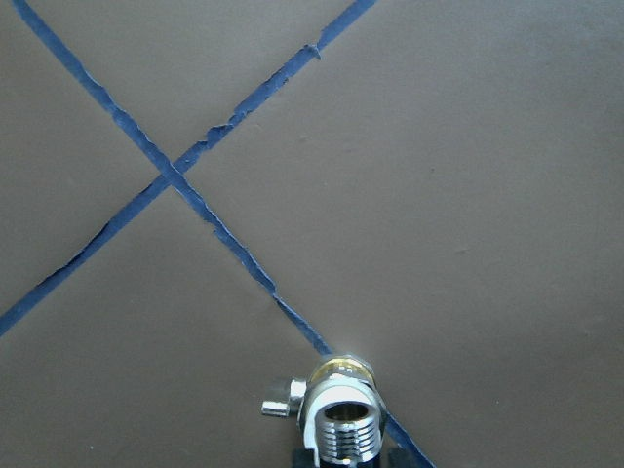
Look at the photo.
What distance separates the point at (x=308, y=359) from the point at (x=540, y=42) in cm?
25.9 cm
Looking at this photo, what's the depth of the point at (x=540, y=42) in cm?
29.8 cm
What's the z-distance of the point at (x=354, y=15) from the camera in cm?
30.4 cm
